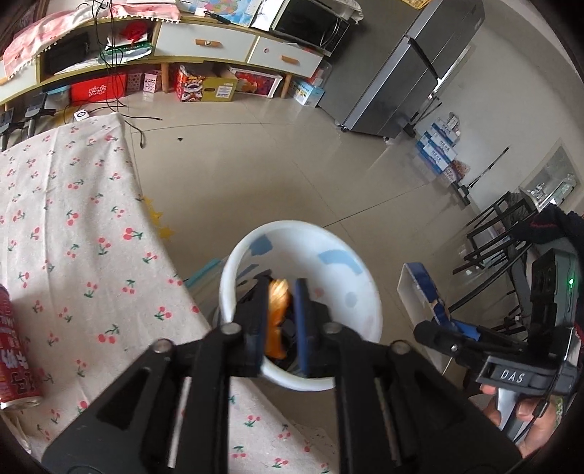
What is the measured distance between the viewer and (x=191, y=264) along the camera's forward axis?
489 millimetres

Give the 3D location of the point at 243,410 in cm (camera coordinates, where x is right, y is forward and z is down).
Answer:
(-2.9, 12.3, 13.2)

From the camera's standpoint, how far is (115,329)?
0.378ft

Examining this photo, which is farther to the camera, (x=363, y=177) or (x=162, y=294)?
(x=363, y=177)

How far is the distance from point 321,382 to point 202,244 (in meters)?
0.446

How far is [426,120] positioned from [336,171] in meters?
2.714

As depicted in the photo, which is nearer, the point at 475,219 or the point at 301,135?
the point at 301,135

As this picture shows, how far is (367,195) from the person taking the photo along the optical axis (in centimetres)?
100.5

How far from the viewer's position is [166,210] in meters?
0.536

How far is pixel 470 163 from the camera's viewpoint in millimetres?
2112

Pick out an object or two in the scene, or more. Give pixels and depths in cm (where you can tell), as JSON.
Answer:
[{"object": "grey fridge", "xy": [408, 72], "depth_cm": 101.0}, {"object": "box", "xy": [420, 288], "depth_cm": 15.9}, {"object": "white bin", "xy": [234, 277], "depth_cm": 19.1}, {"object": "red can", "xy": [14, 346]}, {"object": "cherry-print cloth", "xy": [73, 219]}, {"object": "TV cabinet", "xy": [203, 43], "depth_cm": 69.1}]

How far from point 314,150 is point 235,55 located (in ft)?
2.087

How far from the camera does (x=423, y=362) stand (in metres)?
0.053

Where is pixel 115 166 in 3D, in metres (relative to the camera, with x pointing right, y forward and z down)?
(-0.183, 0.189, -0.069)

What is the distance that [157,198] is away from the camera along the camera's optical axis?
21.31 inches

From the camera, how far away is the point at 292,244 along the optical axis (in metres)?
0.288

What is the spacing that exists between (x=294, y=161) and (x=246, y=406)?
88.1cm
